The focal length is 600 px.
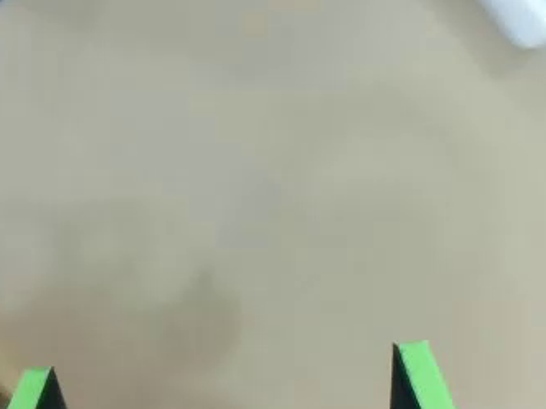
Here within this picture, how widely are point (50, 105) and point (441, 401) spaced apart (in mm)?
349

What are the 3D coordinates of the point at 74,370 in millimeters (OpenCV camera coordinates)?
(-130, 111, 372)

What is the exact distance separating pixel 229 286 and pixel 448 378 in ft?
0.598

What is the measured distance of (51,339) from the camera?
0.371 metres

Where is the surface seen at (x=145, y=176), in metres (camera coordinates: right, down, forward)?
(-0.086, -0.019, 0.397)

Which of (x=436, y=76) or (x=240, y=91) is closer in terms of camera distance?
(x=240, y=91)

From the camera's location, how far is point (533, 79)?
476 millimetres

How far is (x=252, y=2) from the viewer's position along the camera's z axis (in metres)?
0.427

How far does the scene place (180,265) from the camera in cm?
39.6

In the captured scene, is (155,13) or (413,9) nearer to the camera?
(155,13)

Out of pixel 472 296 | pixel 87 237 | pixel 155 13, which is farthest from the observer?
pixel 472 296

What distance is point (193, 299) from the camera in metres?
0.395

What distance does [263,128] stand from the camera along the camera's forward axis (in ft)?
1.373

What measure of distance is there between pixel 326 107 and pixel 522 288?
0.700 feet

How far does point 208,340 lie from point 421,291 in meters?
0.161

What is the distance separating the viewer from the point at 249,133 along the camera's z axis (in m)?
0.416

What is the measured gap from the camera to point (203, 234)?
1.317 feet

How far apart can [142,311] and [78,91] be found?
15.8cm

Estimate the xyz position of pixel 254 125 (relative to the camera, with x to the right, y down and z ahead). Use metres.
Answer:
(-0.013, -0.055, 0.417)

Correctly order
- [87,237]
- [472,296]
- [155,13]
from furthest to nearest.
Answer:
[472,296]
[155,13]
[87,237]

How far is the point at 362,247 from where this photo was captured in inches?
16.74

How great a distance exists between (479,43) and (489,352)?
0.817ft

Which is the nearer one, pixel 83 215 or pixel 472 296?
pixel 83 215
